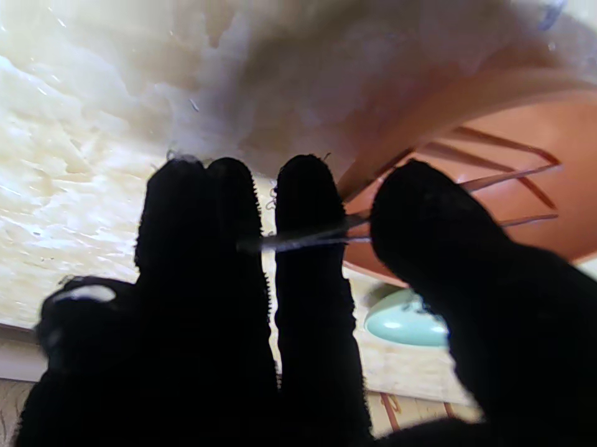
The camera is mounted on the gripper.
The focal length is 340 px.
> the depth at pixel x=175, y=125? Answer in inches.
5.3 in, roughly.
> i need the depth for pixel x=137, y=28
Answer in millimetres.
Depth: 103 mm.
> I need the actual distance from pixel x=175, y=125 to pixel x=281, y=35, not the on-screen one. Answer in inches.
Close to 2.2 in.
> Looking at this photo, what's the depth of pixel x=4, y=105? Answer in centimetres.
Somewhere near 12.5 cm.
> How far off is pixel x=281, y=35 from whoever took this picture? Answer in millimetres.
It's about 106 mm away.
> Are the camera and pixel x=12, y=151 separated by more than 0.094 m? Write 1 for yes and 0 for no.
1
